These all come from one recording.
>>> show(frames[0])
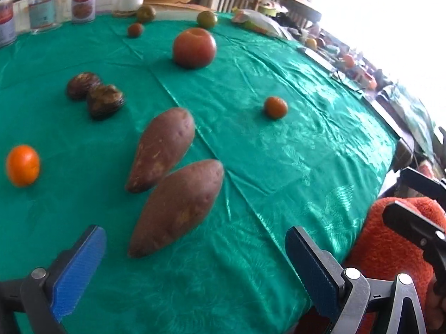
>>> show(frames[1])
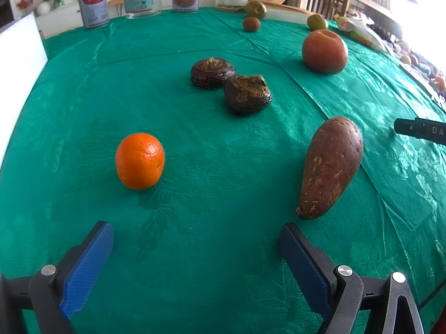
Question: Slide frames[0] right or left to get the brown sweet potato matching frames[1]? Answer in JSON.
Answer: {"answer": "right"}

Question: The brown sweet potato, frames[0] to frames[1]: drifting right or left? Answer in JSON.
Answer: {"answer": "right"}

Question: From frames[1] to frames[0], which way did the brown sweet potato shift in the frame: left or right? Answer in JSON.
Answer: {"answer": "left"}

